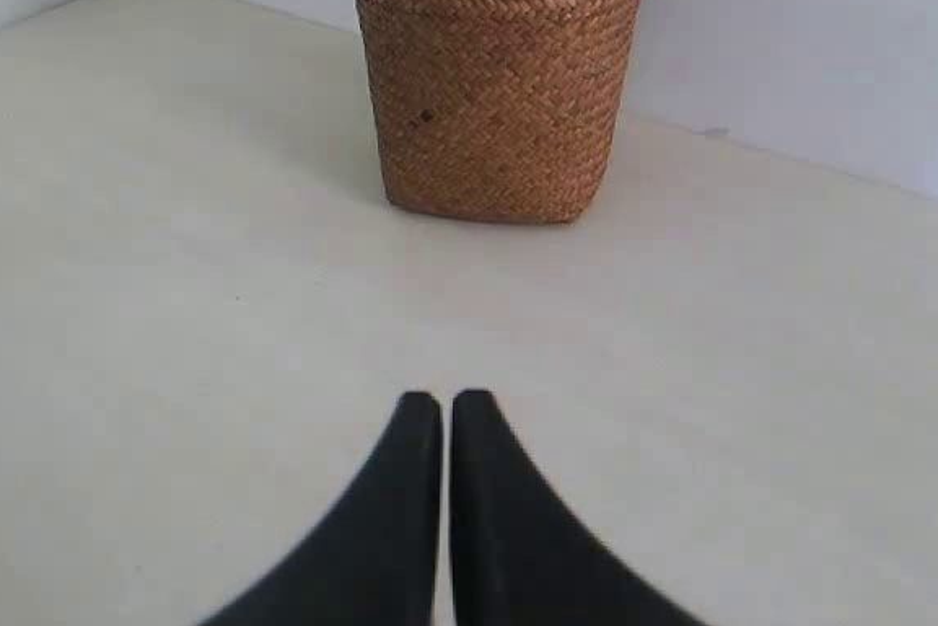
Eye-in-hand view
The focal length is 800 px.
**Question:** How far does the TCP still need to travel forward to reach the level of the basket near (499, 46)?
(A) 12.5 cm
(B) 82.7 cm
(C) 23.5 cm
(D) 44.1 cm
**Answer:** (D) 44.1 cm

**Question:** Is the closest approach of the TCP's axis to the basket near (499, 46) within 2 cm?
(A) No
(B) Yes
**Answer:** (A) No

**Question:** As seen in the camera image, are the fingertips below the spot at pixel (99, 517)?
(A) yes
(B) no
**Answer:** (B) no

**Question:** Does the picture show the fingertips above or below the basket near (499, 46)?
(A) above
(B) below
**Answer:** (B) below

